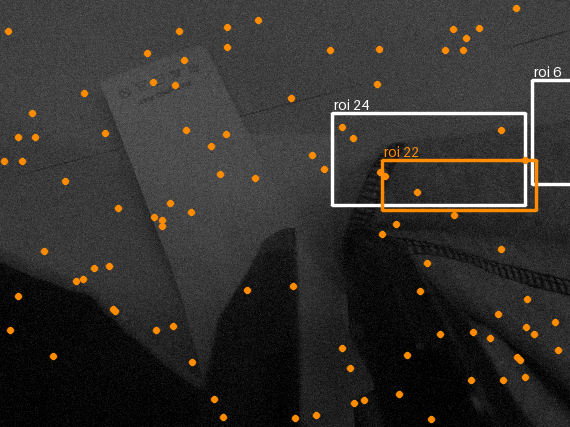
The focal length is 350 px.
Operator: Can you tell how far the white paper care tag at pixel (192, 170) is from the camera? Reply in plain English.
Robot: The white paper care tag at pixel (192, 170) appears at a camera distance of 0.121 m.
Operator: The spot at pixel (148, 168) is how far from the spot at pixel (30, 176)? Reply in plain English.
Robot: Taking depth into account, the spot at pixel (30, 176) and the spot at pixel (148, 168) are 0.049 m apart.
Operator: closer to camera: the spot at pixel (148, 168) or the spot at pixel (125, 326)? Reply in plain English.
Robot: Between the spot at pixel (125, 326) and the spot at pixel (148, 168), the nearer to the camera turns out to be the spot at pixel (125, 326).
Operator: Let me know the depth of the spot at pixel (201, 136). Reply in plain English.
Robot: In camera coordinates, the spot at pixel (201, 136) has a depth of 0.126 m.
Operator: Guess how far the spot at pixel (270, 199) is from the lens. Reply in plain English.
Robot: Judging by eye, the spot at pixel (270, 199) is 0.117 m from the camera.
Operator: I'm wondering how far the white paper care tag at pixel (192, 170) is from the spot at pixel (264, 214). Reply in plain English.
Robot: The distance of the spot at pixel (264, 214) from the white paper care tag at pixel (192, 170) is about 0.030 m.
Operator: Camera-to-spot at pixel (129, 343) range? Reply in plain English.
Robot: The spot at pixel (129, 343) sits 0.084 m from the camera.
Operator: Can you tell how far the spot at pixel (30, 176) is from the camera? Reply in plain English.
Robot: The camera sees the spot at pixel (30, 176) at a depth of 0.130 m.
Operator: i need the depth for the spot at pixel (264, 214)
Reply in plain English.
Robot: The camera is separated from the spot at pixel (264, 214) by 0.115 m.
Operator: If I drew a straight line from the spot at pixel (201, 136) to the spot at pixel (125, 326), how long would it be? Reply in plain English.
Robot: The 3D distance between the spot at pixel (201, 136) and the spot at pixel (125, 326) comes to 0.069 m.
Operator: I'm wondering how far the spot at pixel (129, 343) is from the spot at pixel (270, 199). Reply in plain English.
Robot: A straight line from the spot at pixel (270, 199) to the spot at pixel (129, 343) would be 0.059 m long.
